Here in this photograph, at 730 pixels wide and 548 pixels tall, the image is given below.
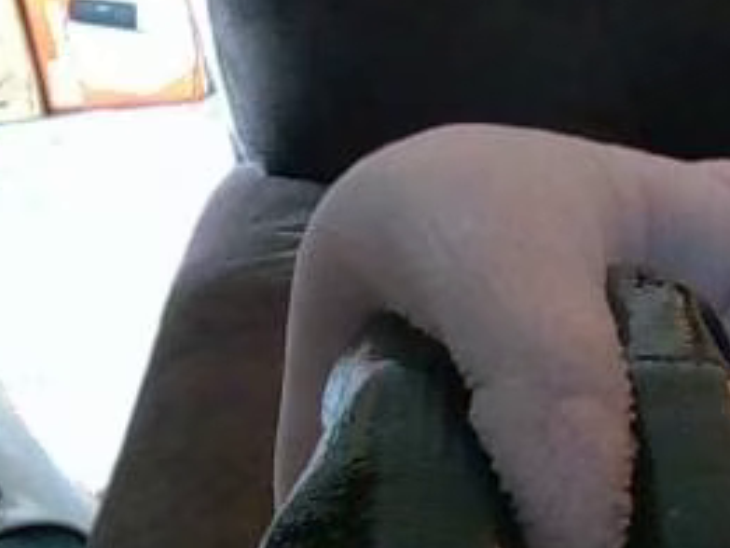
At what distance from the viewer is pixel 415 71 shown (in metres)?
0.80

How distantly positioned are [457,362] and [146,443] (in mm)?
526

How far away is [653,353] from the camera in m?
0.07

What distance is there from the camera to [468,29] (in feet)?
2.62

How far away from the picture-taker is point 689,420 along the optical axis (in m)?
0.07

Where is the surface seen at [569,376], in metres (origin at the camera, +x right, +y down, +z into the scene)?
(0.012, 0.006, 0.068)

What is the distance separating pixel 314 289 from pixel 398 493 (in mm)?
39

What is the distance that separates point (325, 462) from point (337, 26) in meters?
0.76

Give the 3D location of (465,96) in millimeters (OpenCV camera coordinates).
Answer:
(71, -125, 798)

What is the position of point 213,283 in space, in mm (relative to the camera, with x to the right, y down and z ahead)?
(-95, 6, 726)

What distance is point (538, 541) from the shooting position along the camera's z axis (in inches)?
2.49

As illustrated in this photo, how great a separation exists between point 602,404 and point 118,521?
49.2cm

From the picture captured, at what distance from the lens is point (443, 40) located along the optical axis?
79.9 cm

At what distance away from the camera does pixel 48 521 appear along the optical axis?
1050mm

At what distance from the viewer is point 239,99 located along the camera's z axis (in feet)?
2.81

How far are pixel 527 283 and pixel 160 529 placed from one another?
0.46 m

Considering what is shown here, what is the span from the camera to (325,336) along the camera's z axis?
10.0 centimetres
